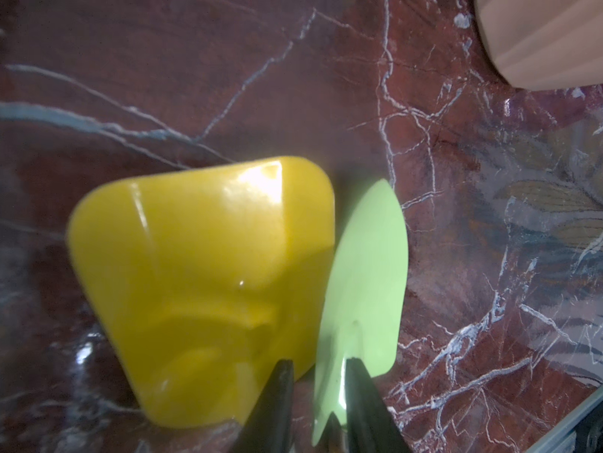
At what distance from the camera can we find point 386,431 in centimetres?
6.0

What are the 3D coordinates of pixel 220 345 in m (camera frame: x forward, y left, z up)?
(0.089, 0.027, -0.038)

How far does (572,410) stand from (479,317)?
0.246 metres

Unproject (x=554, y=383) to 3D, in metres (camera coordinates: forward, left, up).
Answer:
(0.239, -0.257, -0.148)

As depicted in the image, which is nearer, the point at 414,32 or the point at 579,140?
the point at 414,32

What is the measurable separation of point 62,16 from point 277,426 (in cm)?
11.8

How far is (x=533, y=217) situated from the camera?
0.621 ft

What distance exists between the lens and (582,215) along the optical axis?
226mm

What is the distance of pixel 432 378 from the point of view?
0.157 meters

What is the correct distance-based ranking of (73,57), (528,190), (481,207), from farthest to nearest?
(528,190) → (481,207) → (73,57)

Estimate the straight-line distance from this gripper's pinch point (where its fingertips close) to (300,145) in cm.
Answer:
8.2

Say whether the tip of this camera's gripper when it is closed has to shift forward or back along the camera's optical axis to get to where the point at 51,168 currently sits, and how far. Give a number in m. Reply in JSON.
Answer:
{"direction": "back", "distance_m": 0.019}

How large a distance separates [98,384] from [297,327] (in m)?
0.066

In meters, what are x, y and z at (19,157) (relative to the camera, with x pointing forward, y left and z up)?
(0.074, 0.076, 0.018)

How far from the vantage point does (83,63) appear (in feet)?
0.252

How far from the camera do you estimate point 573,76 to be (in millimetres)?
125

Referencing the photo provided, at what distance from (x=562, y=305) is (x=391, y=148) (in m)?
0.258

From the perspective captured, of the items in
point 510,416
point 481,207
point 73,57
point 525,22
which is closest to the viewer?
point 73,57

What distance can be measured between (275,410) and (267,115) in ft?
0.301

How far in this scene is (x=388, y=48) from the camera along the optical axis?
0.118m

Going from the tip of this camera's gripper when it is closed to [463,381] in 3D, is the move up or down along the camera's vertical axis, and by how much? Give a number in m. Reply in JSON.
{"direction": "down", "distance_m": 0.052}

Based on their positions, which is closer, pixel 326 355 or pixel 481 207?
pixel 326 355

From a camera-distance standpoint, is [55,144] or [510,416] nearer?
[55,144]

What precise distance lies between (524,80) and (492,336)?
16.5 centimetres

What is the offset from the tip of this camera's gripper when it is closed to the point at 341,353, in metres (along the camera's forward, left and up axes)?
(0.006, -0.010, 0.002)

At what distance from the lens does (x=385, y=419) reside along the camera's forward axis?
64mm

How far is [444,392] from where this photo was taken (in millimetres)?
164
